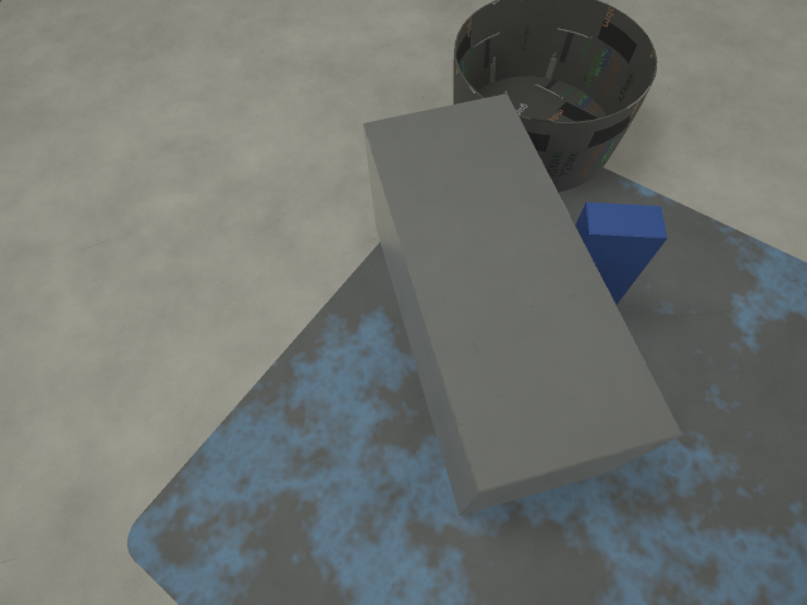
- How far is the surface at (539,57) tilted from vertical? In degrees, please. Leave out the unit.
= 5
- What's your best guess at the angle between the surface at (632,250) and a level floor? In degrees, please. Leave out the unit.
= 90
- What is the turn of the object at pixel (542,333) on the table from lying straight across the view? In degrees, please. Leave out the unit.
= 75
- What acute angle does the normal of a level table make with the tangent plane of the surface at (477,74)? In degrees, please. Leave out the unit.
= 5
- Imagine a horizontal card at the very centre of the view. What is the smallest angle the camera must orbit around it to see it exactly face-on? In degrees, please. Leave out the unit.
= 27
